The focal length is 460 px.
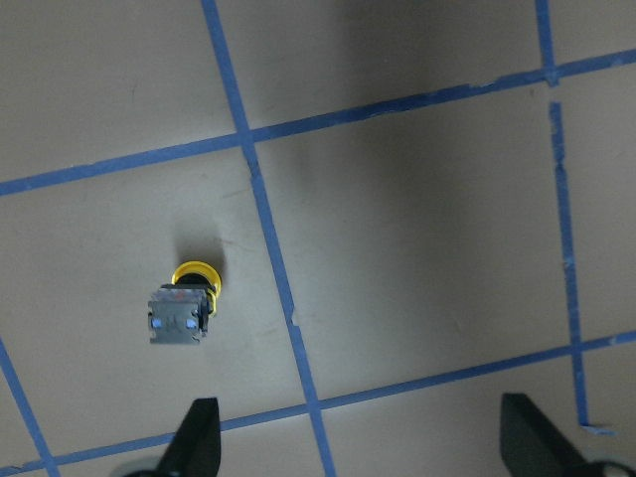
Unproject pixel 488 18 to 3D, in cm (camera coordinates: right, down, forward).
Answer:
(12.4, -16.4, 34.0)

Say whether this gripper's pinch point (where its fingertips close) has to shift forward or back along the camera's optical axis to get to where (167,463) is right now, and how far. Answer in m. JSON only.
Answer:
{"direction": "back", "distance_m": 0.049}

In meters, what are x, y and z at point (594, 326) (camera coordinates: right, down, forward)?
(0.243, 0.076, 0.408)

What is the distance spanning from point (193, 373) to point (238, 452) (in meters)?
0.089

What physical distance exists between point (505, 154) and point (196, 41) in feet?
0.821

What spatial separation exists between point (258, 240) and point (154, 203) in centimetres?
8.6

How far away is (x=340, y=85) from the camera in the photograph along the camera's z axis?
34.6 cm

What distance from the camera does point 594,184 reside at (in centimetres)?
37.6

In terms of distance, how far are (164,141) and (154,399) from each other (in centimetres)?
22.2

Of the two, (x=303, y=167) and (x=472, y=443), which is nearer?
(x=303, y=167)

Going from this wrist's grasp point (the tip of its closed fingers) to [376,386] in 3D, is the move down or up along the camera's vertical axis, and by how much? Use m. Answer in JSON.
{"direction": "down", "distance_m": 0.072}

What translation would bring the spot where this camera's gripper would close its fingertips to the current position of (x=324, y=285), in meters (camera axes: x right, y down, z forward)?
(-0.009, -0.020, 0.224)

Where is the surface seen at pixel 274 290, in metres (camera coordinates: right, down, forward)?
(-0.038, 0.042, 0.383)

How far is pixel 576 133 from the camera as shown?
365 millimetres

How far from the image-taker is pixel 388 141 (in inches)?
14.08

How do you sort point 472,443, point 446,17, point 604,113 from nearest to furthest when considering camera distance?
point 446,17
point 604,113
point 472,443

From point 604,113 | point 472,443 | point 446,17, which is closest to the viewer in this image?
point 446,17

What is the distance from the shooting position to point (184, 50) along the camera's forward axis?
0.334m

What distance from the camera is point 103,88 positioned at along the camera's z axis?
33.7 cm

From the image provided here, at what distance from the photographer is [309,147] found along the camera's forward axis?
14.00 inches

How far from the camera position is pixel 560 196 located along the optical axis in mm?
377

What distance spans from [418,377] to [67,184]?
0.331m

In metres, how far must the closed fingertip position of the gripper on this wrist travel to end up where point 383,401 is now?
0.273

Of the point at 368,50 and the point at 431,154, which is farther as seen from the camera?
the point at 431,154

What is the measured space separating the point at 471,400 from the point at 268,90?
1.054ft

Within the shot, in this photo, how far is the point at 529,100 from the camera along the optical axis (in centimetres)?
35.6

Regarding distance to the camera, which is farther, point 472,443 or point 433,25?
point 472,443
